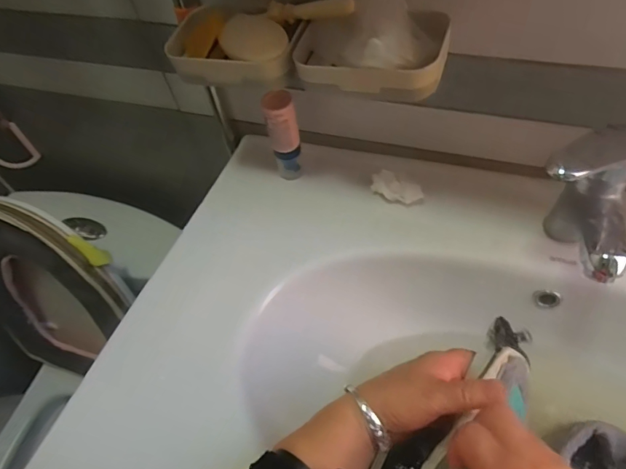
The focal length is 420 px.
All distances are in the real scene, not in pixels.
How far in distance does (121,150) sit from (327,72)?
527 mm

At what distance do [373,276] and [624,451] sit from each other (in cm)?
30.9

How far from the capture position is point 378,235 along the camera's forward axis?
48.2 centimetres

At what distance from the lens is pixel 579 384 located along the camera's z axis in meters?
0.44

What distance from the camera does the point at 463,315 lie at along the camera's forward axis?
0.48 meters

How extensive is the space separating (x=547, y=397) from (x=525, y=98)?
1.079ft

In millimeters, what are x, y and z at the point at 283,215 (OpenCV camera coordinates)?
(-35, -21, 518)

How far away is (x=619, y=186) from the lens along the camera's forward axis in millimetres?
367

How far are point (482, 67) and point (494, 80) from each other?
0.02 meters

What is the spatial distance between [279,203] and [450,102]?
228 millimetres

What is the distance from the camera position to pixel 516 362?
32.7cm

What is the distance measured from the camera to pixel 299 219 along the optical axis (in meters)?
0.51

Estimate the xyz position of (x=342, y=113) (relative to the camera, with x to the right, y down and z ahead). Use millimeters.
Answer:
(44, -170, 620)

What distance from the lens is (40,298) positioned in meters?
0.83

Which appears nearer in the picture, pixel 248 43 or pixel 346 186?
pixel 248 43

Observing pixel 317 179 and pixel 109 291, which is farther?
pixel 109 291

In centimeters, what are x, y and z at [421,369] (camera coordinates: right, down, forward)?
(8.4, 10.5, 31.2)

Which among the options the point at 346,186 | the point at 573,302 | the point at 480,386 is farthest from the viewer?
the point at 346,186

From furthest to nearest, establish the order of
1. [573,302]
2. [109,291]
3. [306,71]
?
[109,291] → [573,302] → [306,71]

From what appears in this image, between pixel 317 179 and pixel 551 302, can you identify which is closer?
pixel 551 302

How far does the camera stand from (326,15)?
0.39 meters

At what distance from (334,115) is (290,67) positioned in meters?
0.23

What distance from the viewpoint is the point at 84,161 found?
84.0cm
